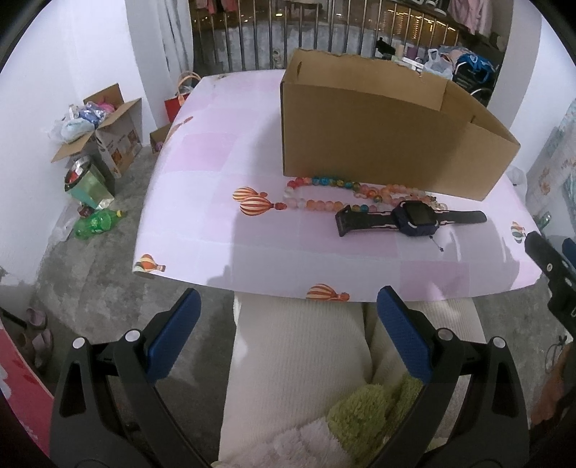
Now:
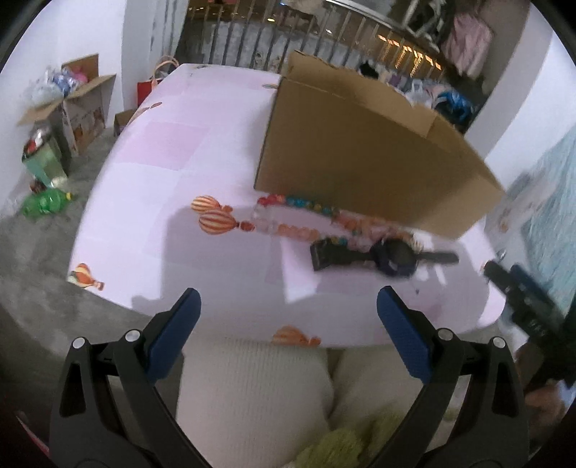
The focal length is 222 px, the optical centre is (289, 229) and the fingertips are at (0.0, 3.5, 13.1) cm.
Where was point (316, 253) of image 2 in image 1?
[340, 221]
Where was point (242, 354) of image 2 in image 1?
[282, 310]
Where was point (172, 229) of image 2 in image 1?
[220, 217]
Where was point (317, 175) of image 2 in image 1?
[333, 156]
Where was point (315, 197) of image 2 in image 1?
[337, 175]
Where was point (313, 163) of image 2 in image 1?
[326, 146]
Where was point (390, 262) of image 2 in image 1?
[409, 223]
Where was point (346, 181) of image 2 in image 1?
[359, 156]
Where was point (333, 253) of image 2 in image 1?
[353, 219]
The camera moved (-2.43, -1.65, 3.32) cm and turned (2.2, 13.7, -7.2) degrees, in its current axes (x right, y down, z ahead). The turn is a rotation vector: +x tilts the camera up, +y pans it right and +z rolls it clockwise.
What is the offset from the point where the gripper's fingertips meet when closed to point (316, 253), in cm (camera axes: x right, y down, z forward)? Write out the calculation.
In image 1: (340, 221)
Lens distortion: small
With the camera's turn undone = (340, 221) rotated by (-2.2, -13.7, 7.2) degrees = (286, 233)
Disparity in x = 286 - 316 = -30 px
Pixels from centre = 286 - 289 = -3 px
Depth = (focal length · move right - pixels from centre · move ahead) / disparity = (222 · (-2.43) - (-3) · 3.32) / (-30) = (-539.46 - (-9.96)) / (-30) = -529.5 / (-30) = 17.6 cm
Right of the camera = (x - centre x) · depth / focal length = (316 - 289) · 17.6 / 222 = 2.1 cm
Down from the camera = (y - centre y) · depth / focal length = (253 - 229) · 17.6 / 222 = 1.9 cm
Offset = (right, down, depth) - fingertips = (2.1, 1.9, 17.6) - (0.0, 3.5, 13.1) = (2.1, -1.6, 4.5) cm
Between the fingers? no
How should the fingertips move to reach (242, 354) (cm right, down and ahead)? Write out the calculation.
In image 1: (282, 310)
Lens distortion: too large to triangulate
Depth by eye ≈ 13.9 cm
Right of the camera ≈ -3.4 cm
Down from the camera ≈ 9.0 cm
Offset = (right, down, depth) - fingertips = (-3.4, 9.0, 13.9) - (0.0, 3.5, 13.1) = (-3.4, 5.5, 0.8) cm
Between the fingers? no
